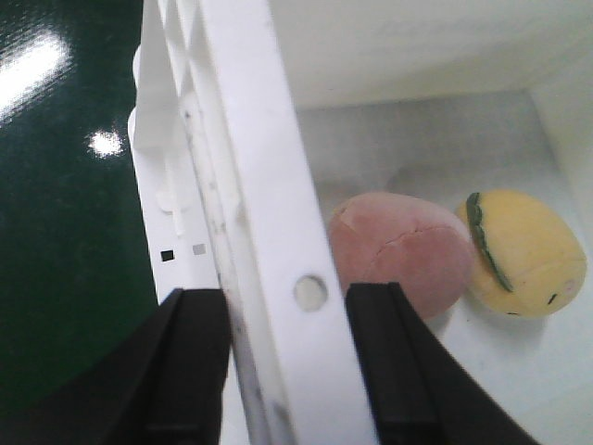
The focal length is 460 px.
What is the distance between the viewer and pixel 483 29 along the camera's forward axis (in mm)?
307

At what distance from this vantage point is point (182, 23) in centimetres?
11.2

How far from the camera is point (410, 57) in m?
0.312

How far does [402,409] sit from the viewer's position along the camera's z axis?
0.072 meters

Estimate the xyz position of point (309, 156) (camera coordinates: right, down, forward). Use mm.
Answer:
(18, -34, 340)

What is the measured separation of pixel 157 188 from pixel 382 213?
15.6 cm

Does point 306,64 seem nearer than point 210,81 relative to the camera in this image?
No

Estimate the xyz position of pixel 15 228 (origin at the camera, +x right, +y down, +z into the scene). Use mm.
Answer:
(-183, 18, 314)

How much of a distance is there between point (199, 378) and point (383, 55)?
262mm

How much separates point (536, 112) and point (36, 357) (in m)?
0.441

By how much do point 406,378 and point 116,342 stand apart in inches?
10.87

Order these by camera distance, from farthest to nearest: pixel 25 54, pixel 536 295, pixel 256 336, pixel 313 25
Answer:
pixel 25 54 → pixel 536 295 → pixel 313 25 → pixel 256 336

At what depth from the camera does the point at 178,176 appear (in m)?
0.296

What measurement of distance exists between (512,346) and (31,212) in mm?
357

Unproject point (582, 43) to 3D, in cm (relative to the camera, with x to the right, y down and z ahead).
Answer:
(22.8, -12.2, 35.3)

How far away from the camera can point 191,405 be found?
7.5 centimetres

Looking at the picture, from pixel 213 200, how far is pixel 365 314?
43mm

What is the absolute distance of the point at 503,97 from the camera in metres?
0.406

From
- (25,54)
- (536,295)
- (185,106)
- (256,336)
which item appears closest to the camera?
(256,336)

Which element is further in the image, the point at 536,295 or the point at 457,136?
the point at 457,136

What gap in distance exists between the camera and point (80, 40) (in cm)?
35.6

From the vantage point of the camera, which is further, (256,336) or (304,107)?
(304,107)

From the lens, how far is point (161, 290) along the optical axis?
1.001ft
